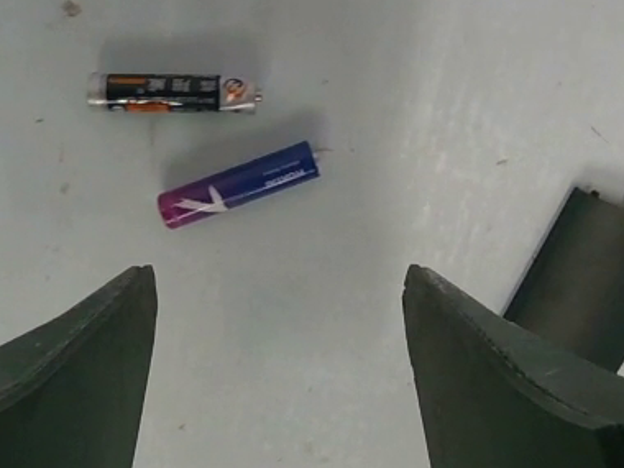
**Would you need to slide right to line up with the silvery-grey battery at [114, 91]?**
no

**How far is the purple-blue battery at [189, 204] beyond where the jaws currently end, along the gripper axis? A rough figure will do.**
3cm

**Estimate how far the purple-blue battery at [189, 204] sits to the left or right of the gripper tips. A rough figure will do.**
2cm to the left

**Compute the distance along the gripper's forward axis from the finger tips to the silvery-grey battery at [114, 91]. A rough figure will do.**
4cm

